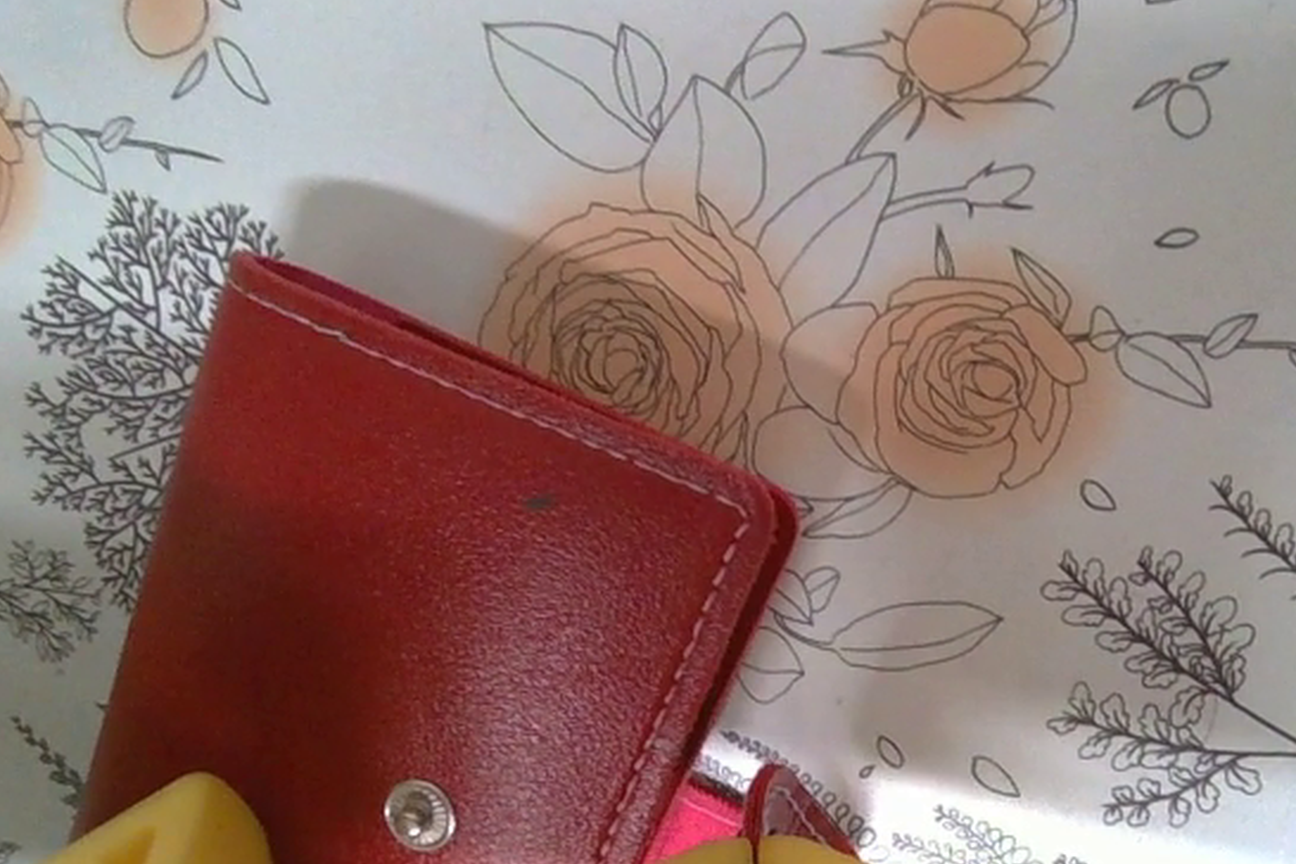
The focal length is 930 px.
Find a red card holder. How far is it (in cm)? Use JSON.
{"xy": [433, 568], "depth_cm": 10.2}
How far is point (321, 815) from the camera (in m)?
0.11
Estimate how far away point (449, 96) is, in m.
0.12
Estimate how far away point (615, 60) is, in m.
0.11
